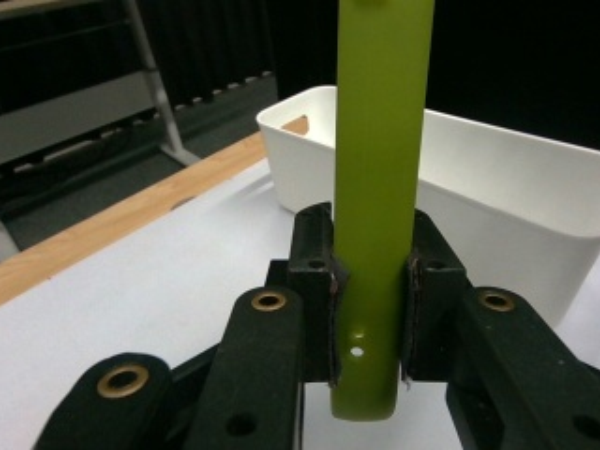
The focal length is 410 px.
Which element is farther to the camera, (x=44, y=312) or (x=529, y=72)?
(x=529, y=72)

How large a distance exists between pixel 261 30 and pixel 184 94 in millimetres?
671

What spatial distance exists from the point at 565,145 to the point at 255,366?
0.29 m

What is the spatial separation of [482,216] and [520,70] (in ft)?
2.23

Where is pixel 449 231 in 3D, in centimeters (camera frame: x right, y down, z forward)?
(9.8, 0.4, 26.1)

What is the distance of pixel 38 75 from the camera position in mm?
1764

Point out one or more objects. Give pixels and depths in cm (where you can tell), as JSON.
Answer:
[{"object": "bin", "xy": [503, 197]}, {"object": "case", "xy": [381, 188], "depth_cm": 8.0}]

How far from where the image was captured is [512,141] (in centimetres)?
29.4

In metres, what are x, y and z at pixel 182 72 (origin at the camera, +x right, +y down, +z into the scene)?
(-0.658, -0.863, 2.332)

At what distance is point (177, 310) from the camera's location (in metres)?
0.32

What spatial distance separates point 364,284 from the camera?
0.09m

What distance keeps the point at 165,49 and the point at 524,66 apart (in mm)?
1956

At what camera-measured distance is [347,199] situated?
0.268ft

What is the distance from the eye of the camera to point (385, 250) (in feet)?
0.27

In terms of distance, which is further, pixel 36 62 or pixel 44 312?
pixel 36 62

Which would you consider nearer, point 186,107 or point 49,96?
point 49,96

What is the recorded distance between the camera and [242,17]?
2.47 metres

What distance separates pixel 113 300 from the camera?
336 millimetres
